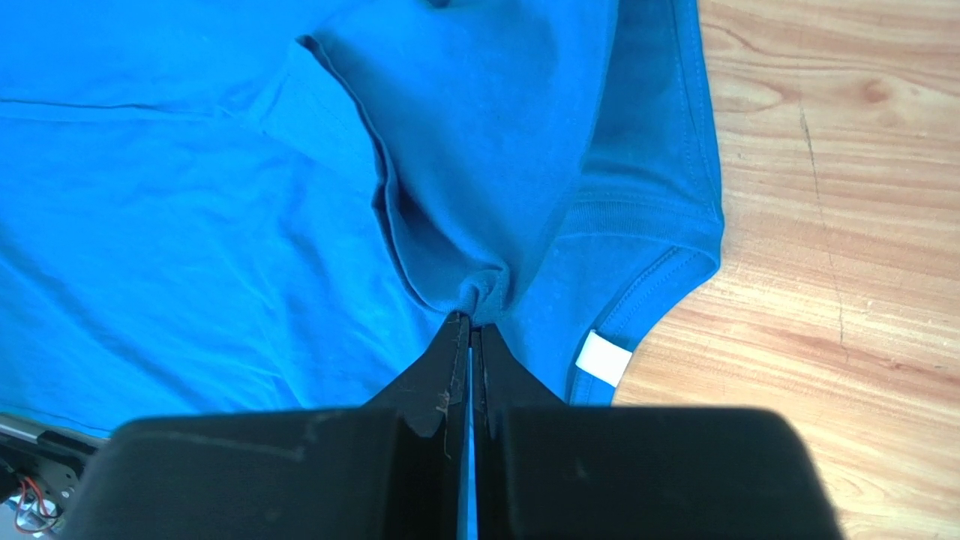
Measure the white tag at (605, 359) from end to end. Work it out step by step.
Actual size ≈ 2.4 cm
Opposite edges: (583, 348), (624, 370)
Size in the image = √((624 − 583)² + (370 − 348)²) = 47 px
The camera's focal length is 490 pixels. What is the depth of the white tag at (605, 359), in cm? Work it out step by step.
Depth = focal length × actual size / size in the image = 490 × 2.4 / 47 = 25.0 cm
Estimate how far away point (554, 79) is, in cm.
19.2
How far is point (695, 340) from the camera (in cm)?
24.6
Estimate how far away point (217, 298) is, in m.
0.322
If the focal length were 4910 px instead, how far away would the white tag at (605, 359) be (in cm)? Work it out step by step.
Depth = focal length × actual size / size in the image = 4910 × 2.4 / 47 = 250.7 cm
